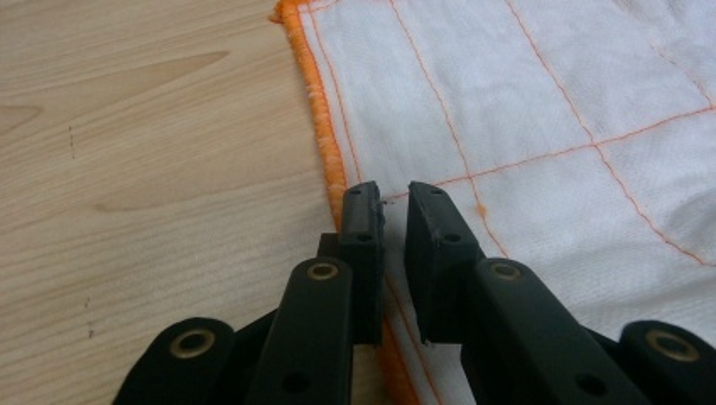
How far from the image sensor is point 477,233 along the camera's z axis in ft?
0.372

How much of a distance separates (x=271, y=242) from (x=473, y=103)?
8.7 cm

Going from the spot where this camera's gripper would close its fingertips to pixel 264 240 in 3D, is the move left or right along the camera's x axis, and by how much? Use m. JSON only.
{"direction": "left", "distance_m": 0.039}

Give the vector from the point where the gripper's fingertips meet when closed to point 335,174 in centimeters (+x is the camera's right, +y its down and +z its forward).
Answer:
(-1.7, -1.7, 0.9)

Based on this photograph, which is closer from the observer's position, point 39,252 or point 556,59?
point 39,252

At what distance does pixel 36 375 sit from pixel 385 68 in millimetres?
147

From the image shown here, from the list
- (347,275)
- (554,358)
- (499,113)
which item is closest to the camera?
(554,358)

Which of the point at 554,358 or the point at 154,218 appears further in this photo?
the point at 154,218

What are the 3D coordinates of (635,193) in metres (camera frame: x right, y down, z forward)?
(0.090, -0.003, 0.117)

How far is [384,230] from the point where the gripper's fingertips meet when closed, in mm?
11

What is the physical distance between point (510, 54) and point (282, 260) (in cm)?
11.7

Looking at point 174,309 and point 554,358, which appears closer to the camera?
point 554,358

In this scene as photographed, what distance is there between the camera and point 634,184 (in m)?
0.119

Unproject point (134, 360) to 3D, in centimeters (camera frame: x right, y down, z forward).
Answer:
(-6.2, 4.4, 10.1)

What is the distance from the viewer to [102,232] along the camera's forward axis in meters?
0.117

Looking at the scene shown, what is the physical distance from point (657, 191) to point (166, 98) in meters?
0.175

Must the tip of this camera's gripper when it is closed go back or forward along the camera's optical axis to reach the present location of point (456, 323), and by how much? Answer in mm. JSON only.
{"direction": "back", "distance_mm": 38}

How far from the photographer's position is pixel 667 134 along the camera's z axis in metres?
0.126

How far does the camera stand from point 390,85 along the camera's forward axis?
0.138 meters

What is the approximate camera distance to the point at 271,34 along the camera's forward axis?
0.496 feet

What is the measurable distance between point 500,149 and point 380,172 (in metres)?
0.042

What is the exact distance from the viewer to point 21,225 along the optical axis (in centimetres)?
11.9

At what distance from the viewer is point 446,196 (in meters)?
0.090

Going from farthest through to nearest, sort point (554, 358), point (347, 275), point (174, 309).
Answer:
point (174, 309)
point (347, 275)
point (554, 358)

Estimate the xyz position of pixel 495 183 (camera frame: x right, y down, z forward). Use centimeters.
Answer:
(4.5, -0.7, 12.0)

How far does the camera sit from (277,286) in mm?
109

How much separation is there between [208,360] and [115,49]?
15.2 cm
